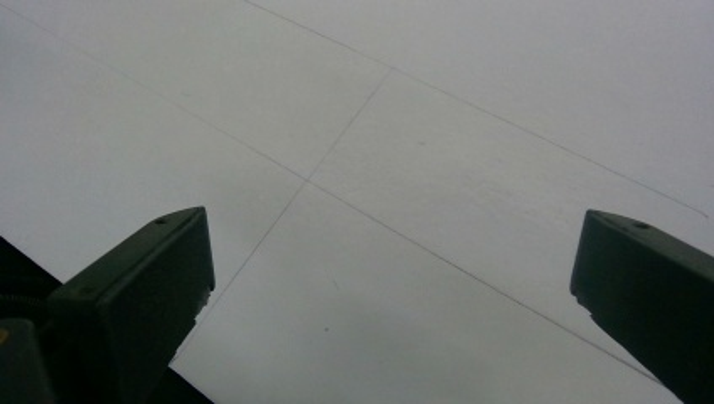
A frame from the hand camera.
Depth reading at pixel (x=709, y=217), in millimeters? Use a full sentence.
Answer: Seen from the camera, pixel (x=709, y=217) lies at a depth of 190 mm.
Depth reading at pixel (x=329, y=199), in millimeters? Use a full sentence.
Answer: Pixel (x=329, y=199) is at a depth of 195 mm.
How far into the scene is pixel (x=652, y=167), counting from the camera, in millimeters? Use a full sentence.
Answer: Pixel (x=652, y=167) is at a depth of 202 mm.
